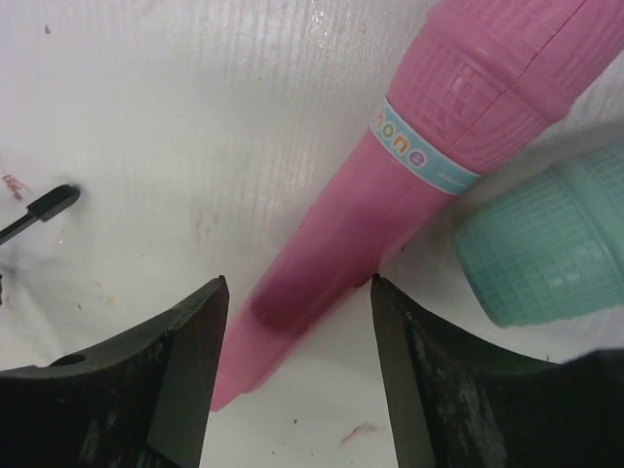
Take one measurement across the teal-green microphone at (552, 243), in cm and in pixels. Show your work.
True span ≈ 4.1 cm
Edge pixels: (534, 176), (572, 317)
Span in the image = √((572 - 534)² + (317 - 176)²) = 146 px
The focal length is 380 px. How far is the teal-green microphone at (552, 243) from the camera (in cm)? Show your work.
Depth = focal length · true span / span in the image = 380 · 4.1 / 146 = 10.7 cm
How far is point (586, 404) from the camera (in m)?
0.036
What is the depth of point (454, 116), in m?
0.092
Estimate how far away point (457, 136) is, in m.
0.094
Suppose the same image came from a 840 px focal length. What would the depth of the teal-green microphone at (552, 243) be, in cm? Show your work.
Depth = focal length · true span / span in the image = 840 · 4.1 / 146 = 23.6 cm
